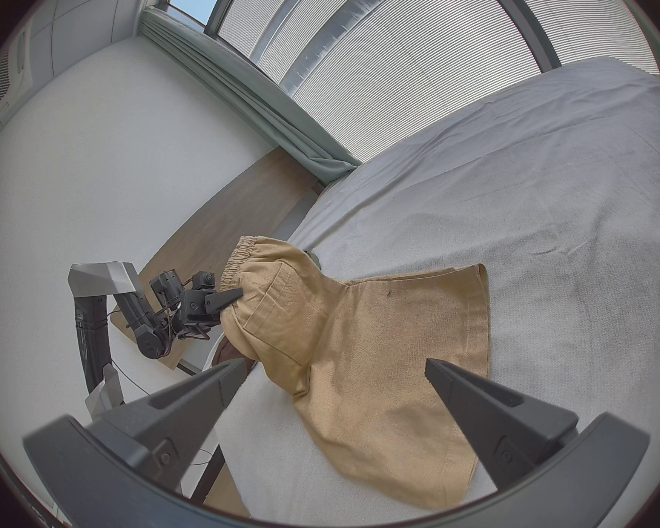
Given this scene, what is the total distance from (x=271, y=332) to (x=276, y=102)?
136.8 centimetres

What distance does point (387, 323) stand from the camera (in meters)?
0.25

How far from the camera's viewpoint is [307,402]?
0.775 ft

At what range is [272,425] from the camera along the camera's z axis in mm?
266

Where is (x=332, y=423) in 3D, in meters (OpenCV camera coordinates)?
(0.002, 0.182, 0.187)

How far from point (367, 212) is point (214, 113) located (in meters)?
1.38

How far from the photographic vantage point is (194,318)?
24.8 cm

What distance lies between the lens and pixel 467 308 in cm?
17.7

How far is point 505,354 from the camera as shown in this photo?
0.416 ft

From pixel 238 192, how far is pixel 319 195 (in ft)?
1.94

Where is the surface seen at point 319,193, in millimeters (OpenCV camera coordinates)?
(-79, -525, 1418)

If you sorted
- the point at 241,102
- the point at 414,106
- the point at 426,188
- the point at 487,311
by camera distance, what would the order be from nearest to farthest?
the point at 487,311 < the point at 426,188 < the point at 414,106 < the point at 241,102

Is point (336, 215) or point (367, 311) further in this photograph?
point (336, 215)

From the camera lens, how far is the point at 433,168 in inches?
17.72

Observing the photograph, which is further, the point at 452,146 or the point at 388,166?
the point at 388,166

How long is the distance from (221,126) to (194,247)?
872 mm

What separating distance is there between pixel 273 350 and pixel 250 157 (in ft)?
4.29

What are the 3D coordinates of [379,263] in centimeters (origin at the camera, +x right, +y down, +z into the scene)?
(9.3, -0.2, 36.3)

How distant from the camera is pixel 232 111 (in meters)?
1.12

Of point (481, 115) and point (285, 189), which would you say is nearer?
point (481, 115)

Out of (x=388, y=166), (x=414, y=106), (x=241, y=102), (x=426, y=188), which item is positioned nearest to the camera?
(x=426, y=188)

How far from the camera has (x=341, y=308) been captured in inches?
12.63

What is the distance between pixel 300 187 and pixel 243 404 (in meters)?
1.28
